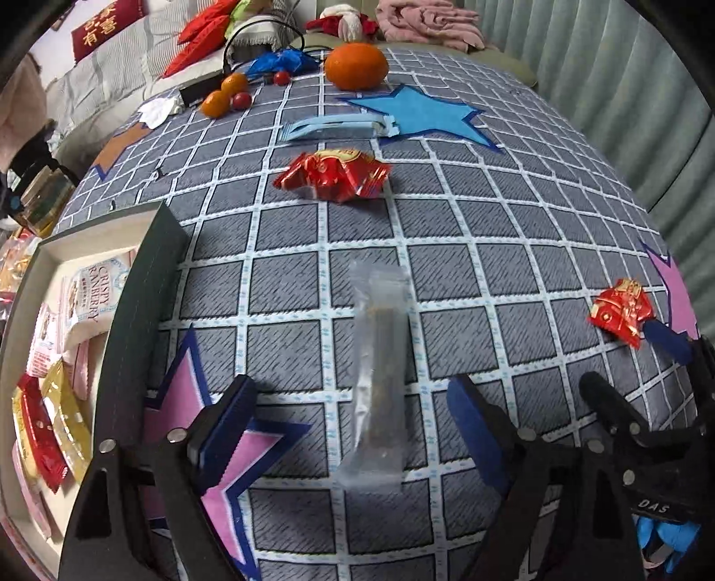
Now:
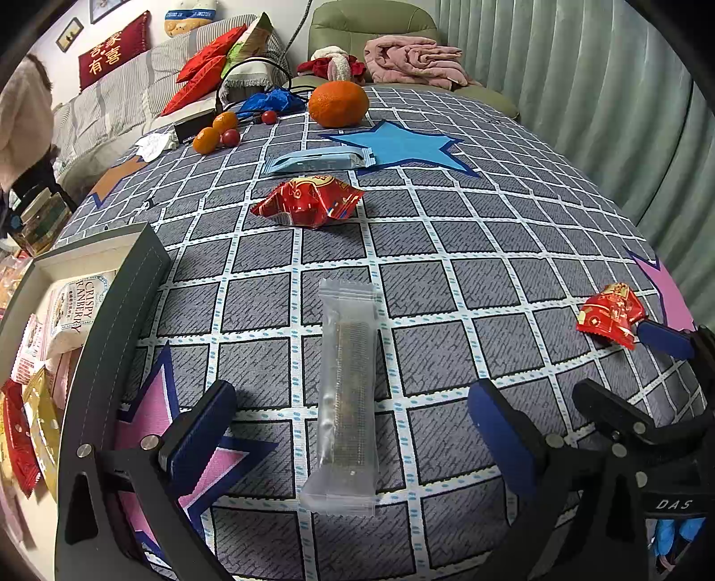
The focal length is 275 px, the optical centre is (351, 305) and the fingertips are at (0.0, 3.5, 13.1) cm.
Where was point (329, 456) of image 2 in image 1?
[363, 440]
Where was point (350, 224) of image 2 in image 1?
[376, 199]
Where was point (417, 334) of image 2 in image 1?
[443, 318]
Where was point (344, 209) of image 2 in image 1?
[372, 186]
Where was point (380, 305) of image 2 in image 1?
[408, 288]
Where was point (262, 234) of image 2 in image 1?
[285, 208]
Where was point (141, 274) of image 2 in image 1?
[159, 256]
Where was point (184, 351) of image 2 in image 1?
[210, 334]
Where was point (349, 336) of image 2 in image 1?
[381, 323]
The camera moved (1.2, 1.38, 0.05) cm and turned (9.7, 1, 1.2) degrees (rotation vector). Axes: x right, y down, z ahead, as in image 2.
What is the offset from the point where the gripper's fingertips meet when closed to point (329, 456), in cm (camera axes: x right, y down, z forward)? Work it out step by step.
In image 1: (363, 440)
Lens distortion: too large to triangulate
Estimated depth ≈ 9.4 cm
Right of the camera ≈ -0.8 cm
Down from the camera ≈ 5.8 cm
From the fingertips = (right, down, depth) - fingertips = (-0.8, 5.8, 9.4) - (0.0, 3.5, 13.1) = (-0.8, 2.3, -3.7) cm
Would closing now pinch that exact spot? maybe
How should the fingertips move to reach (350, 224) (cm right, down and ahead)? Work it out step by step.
In image 1: (376, 199)
Lens distortion: too large to triangulate
Estimated depth ≈ 17.1 cm
Right of the camera ≈ -0.1 cm
Down from the camera ≈ -5.2 cm
From the fingertips = (right, down, depth) - fingertips = (-0.1, -5.2, 17.1) - (0.0, 3.5, 13.1) = (-0.1, -8.7, 4.0) cm
Would closing now pinch that exact spot? no
